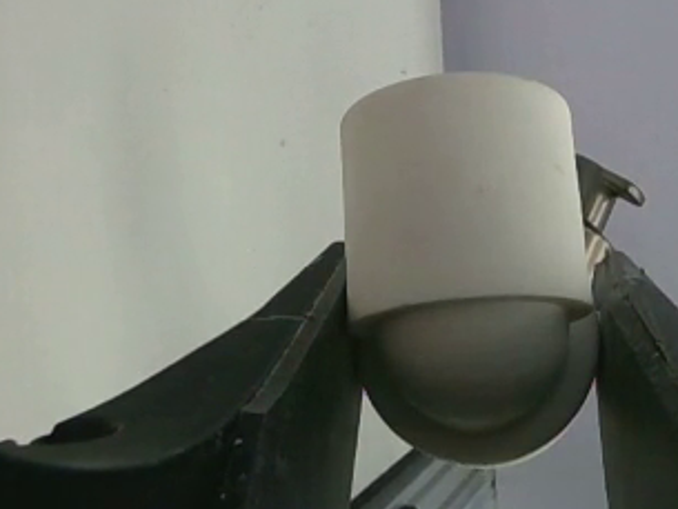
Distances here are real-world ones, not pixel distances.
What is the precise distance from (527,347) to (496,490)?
0.847 metres

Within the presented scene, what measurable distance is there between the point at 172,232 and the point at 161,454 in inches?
15.90

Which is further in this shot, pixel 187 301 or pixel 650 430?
pixel 187 301

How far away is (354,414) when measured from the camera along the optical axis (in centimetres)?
14.0

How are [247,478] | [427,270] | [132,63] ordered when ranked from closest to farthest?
[247,478] → [427,270] → [132,63]

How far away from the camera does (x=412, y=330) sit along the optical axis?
119mm

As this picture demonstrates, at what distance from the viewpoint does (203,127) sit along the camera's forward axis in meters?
0.489

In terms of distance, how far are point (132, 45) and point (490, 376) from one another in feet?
1.190

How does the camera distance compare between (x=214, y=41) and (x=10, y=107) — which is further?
(x=214, y=41)

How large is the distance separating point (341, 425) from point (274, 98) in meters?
0.443

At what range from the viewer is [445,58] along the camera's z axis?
0.865m

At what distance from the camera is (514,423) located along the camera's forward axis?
0.123 m

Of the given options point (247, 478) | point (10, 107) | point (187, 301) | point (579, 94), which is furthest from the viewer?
point (579, 94)

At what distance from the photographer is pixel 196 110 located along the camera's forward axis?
0.483m

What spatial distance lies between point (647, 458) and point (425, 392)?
0.033m

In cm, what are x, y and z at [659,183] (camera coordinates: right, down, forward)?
(29.9, -6.5, 77.9)

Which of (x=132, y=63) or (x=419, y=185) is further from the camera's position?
(x=132, y=63)

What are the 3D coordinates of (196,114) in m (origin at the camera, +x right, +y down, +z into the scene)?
(-0.076, -0.077, 0.483)

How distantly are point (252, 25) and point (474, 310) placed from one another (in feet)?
1.455

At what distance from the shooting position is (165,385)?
0.093 meters

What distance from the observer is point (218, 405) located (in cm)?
8.7

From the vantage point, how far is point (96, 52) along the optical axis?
1.365 feet

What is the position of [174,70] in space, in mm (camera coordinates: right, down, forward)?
(-85, -97, 465)
